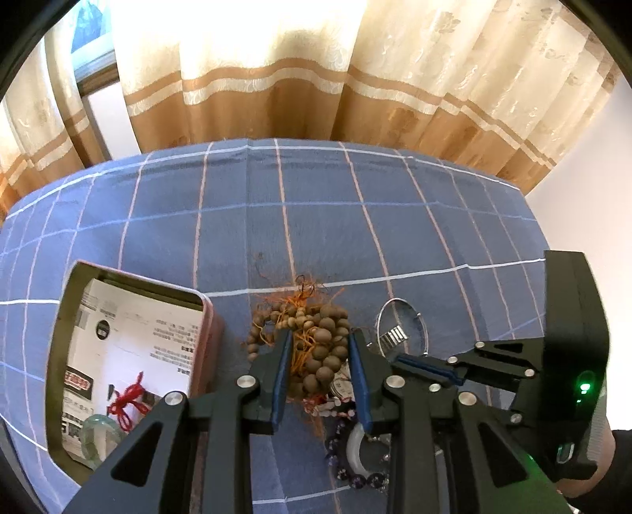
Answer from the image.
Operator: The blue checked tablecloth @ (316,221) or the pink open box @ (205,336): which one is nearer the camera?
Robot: pink open box
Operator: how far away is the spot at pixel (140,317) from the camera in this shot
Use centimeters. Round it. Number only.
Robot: 17
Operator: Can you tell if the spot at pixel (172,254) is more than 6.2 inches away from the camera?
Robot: yep
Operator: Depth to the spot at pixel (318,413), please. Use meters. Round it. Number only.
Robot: 0.16
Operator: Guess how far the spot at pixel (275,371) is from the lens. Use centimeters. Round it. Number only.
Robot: 8
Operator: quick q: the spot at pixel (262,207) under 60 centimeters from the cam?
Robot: yep
